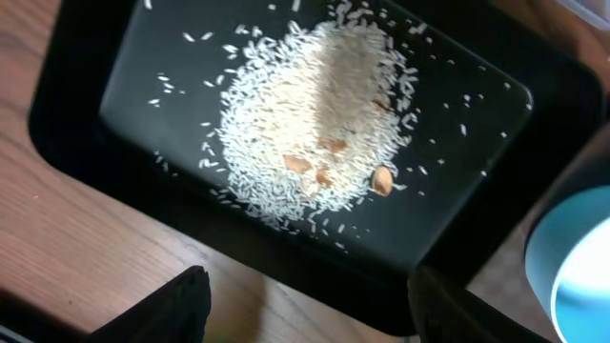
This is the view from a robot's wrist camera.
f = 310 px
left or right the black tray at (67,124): left
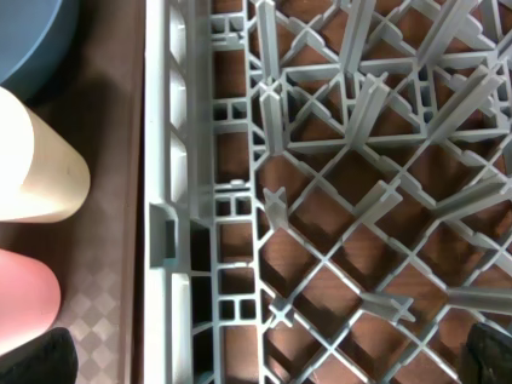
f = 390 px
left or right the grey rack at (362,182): right
